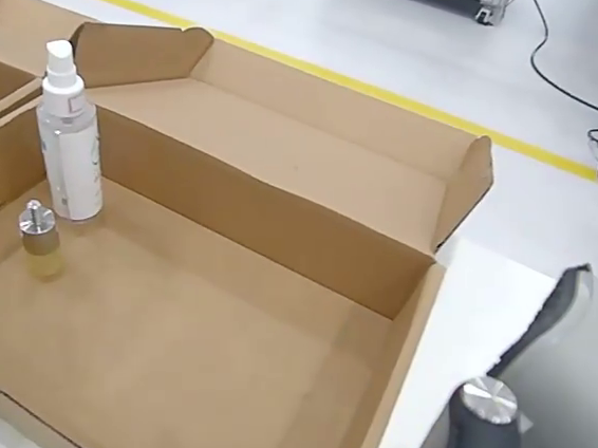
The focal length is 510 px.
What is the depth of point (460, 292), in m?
0.413
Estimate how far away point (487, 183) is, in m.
0.356
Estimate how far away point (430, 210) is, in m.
0.420
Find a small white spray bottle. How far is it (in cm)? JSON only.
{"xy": [68, 122], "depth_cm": 34.0}
